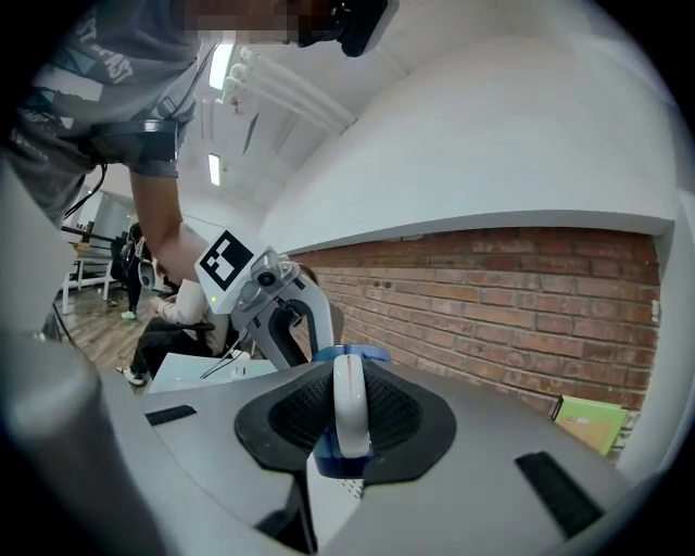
Input: The surface at <433, 164> or the surface at <485, 382>, farther from camera?
Output: surface at <433, 164>
Input: Under 70 cm from the camera, the surface at <350, 164>? (yes/no)
Output: No.
Input: Judging from the image, how far is the surface at <433, 164> from the surface at <350, 164> in cm?
Output: 73.5
Input: Along the viewing direction, how far away is the surface at <326, 189> in cm?
Output: 125.2
Input: How far off is the surface at <436, 265> from the surface at <485, 382> in cm?
Output: 44.7
